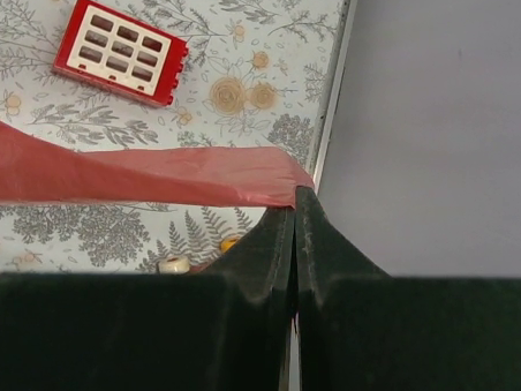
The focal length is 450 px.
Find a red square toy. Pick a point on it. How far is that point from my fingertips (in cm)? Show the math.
Where the fingertips would meet: pixel (295, 196), depth ≈ 14.9 cm
Red square toy: pixel (111, 51), depth ≈ 38.2 cm
Ahead = object depth - fingertip depth = 38.2 - 14.9 = 23.3 cm
Right of the fingertips ≈ -15.8 cm
Down from the fingertips ≈ -9.2 cm
Total distance = √(ahead² + right² + down²) = √(23.3² + (-15.8)² + (-9.2)²) = 29.6 cm
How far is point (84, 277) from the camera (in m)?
0.034
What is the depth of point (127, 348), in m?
0.030
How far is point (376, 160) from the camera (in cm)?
49.7
